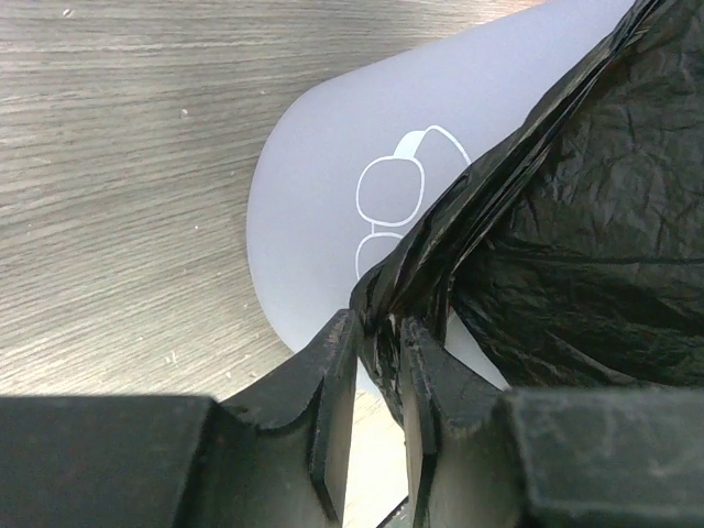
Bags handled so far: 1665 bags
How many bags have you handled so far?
You have handled 1665 bags so far.
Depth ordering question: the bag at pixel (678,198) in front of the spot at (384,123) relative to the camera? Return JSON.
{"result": true}
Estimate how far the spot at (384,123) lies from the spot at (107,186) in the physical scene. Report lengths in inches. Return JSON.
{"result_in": 4.6}
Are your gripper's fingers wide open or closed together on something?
They are closed together, pinching the thin material between their tips.
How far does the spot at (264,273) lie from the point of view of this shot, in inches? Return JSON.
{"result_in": 9.4}
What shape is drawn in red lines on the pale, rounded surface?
The line drawing on the pale surface is white, not red, and looks like a pair of glasses.
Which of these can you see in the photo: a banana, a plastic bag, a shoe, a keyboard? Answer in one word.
Bag
